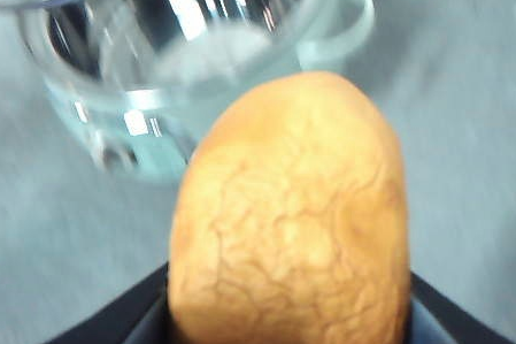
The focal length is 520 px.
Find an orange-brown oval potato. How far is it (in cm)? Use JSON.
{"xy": [290, 251], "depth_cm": 8.8}
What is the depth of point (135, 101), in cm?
33.5
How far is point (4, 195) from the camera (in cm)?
47.7
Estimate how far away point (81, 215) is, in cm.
45.6
